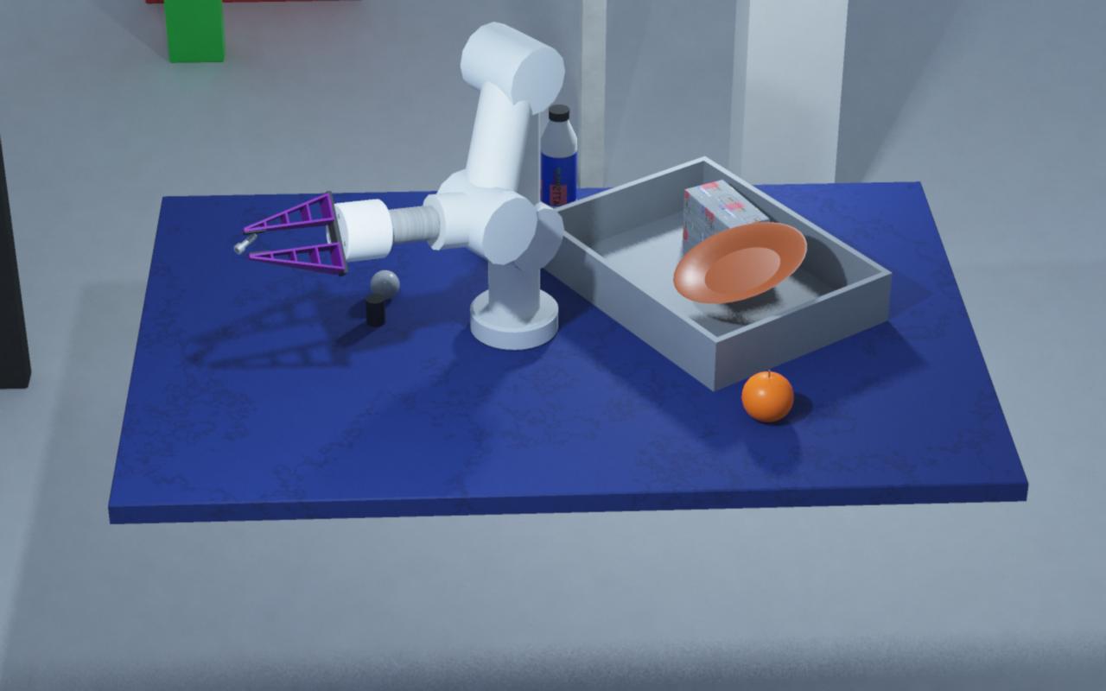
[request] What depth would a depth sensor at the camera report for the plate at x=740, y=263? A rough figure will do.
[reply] 3.3 m
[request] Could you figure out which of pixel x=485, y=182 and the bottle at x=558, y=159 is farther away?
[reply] the bottle at x=558, y=159
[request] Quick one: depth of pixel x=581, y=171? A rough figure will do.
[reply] 5.0 m
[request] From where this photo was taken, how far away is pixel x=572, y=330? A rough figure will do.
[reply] 3.3 m
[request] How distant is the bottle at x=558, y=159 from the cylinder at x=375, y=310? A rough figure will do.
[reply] 0.4 m
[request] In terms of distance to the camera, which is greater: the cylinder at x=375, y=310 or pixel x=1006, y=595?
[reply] pixel x=1006, y=595
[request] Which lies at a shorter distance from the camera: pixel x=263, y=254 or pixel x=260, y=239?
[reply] pixel x=263, y=254
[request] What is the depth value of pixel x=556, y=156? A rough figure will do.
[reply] 3.5 m
